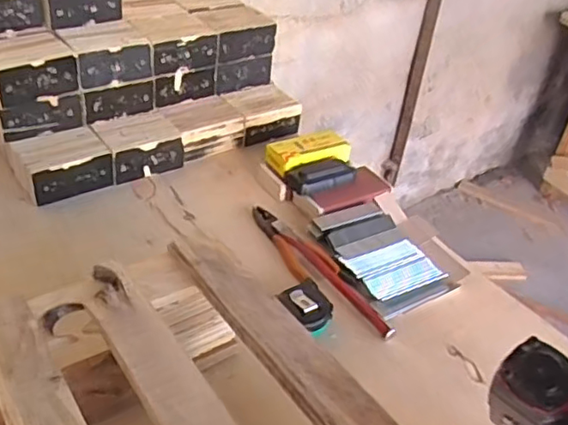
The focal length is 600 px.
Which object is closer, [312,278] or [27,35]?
[312,278]

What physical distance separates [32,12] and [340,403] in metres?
0.721

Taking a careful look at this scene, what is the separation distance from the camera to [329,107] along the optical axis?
1.489 meters

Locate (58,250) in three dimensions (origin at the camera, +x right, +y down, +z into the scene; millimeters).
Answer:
(-295, 50, 791)

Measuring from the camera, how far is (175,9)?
3.349 feet

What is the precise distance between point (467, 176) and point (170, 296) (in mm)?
1649

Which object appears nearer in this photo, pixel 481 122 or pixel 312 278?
pixel 312 278

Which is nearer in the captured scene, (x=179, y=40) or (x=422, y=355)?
(x=422, y=355)

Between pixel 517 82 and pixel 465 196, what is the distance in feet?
1.290

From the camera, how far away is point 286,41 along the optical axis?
1.307 m

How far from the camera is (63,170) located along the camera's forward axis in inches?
33.17

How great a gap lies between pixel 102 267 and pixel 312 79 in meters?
0.936

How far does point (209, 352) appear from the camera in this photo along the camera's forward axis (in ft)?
2.204

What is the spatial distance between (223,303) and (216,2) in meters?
0.685

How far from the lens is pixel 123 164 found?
0.899 metres

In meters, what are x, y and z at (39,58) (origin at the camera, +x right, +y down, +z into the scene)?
(-0.333, -0.210, 0.821)

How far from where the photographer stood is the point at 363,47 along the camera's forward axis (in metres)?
1.451

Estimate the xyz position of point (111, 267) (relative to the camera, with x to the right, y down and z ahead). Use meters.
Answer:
(-0.166, 0.053, 0.580)

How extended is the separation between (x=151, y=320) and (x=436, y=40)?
1.264 m

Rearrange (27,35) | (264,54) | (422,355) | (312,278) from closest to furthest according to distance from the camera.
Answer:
(422,355), (312,278), (27,35), (264,54)

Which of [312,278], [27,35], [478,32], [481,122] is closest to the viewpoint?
[312,278]

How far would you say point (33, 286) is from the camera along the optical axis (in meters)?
0.731

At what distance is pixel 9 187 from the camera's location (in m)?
0.885
